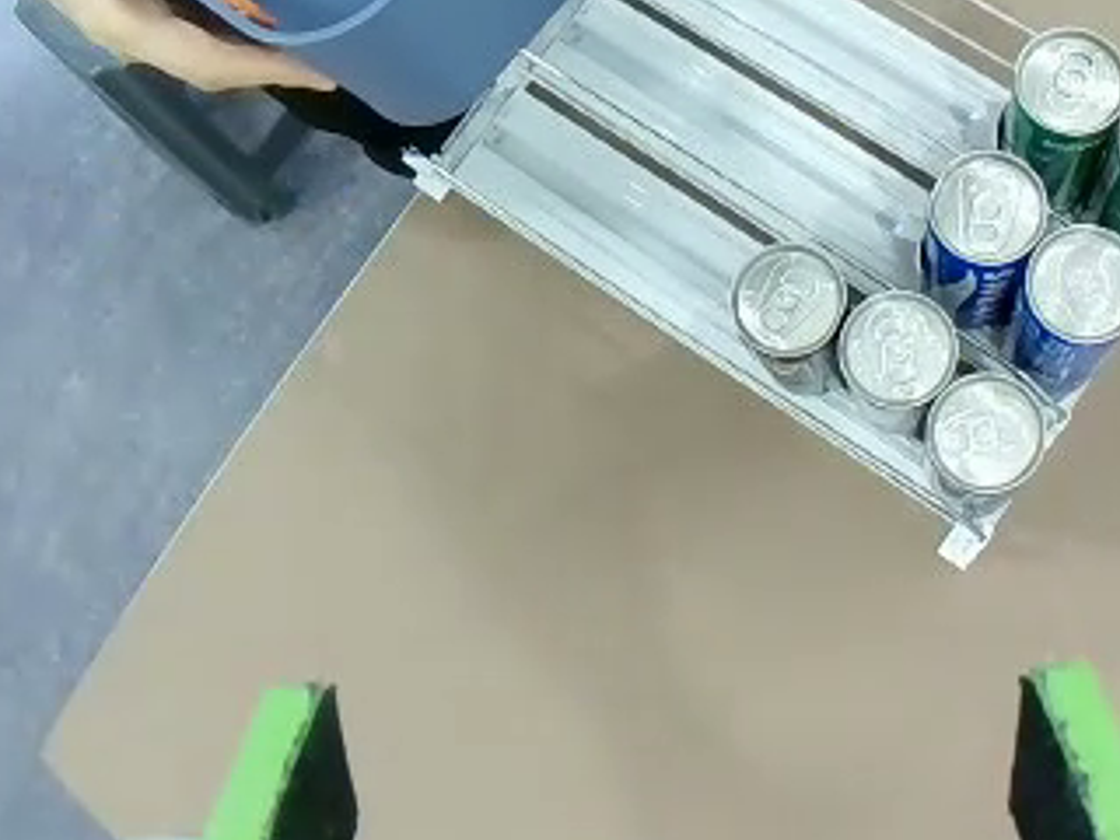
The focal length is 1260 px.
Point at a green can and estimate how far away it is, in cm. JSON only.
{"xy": [1072, 78], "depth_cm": 53.4}
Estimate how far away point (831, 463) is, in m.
0.658
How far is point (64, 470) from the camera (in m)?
1.709
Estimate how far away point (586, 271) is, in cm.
69.9
